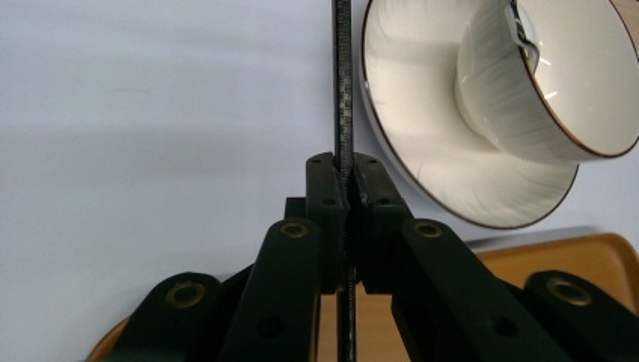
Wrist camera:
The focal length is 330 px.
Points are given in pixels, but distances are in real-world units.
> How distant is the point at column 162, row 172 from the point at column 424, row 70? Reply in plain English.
The point at column 424, row 70 and the point at column 162, row 172 sit about 7 in from each other.
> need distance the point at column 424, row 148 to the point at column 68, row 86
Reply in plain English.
Measured in 3D, the distance from the point at column 424, row 148 to the point at column 68, row 86 is 7 in.
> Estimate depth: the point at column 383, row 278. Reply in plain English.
The distance between the lens and the point at column 383, row 278 is 3 in.
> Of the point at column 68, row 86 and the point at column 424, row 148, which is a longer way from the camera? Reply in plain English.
Comparing how far the point at column 68, row 86 and the point at column 424, row 148 are from the camera, the farther is the point at column 424, row 148.
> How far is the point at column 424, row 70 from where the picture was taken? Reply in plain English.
In this image, the depth of the point at column 424, row 70 is roughly 9 in.
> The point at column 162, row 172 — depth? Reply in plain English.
The point at column 162, row 172 has a depth from the camera of 6 in.
